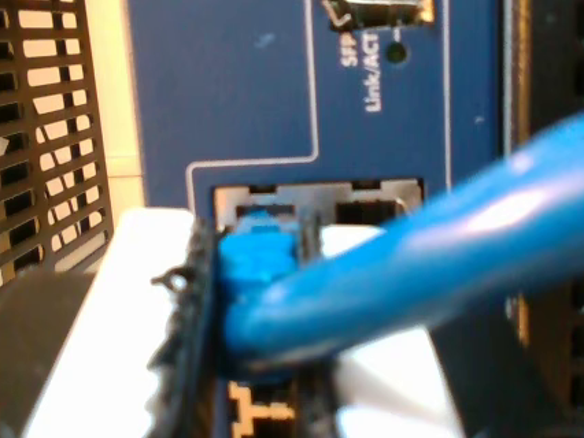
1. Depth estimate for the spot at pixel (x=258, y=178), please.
100 millimeters
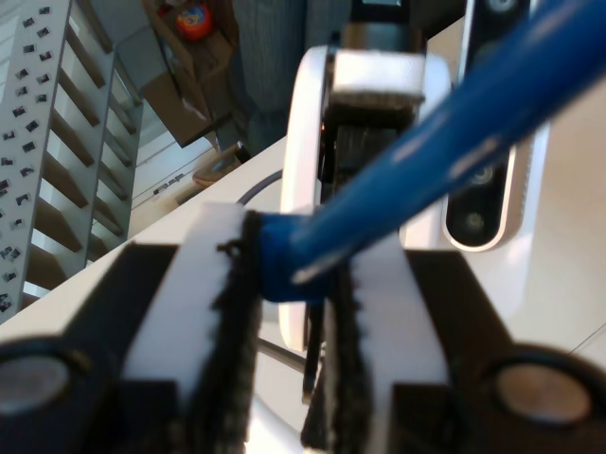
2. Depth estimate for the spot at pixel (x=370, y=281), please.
82 millimeters
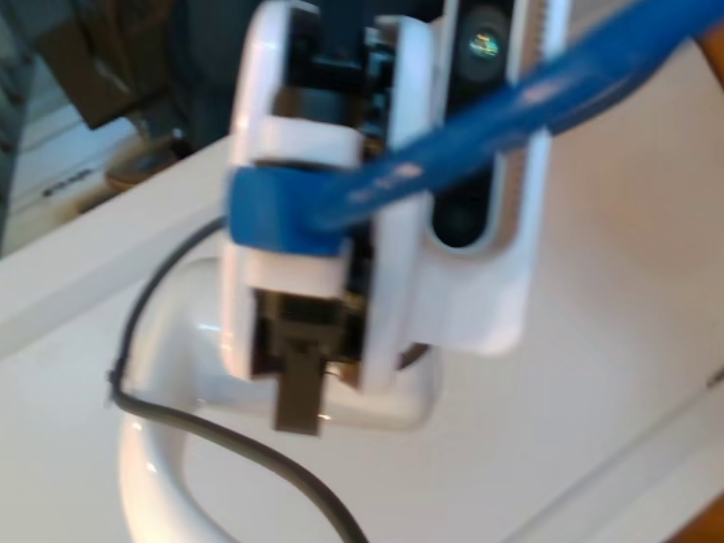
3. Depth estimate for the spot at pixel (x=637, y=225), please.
1849 millimeters
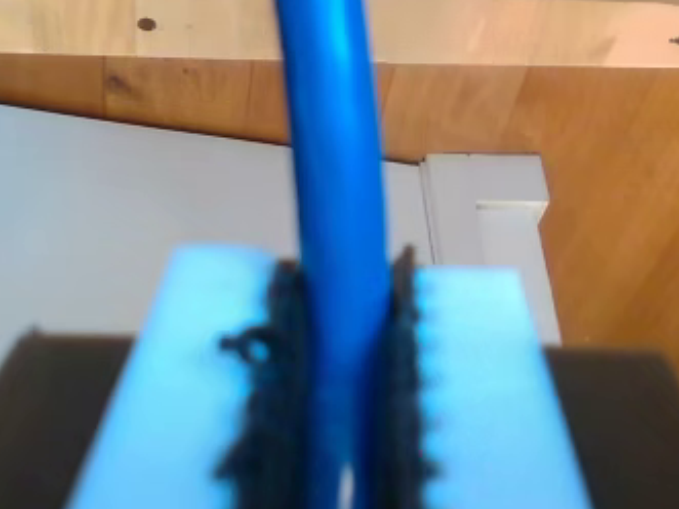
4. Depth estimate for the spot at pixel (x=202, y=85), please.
2027 millimeters
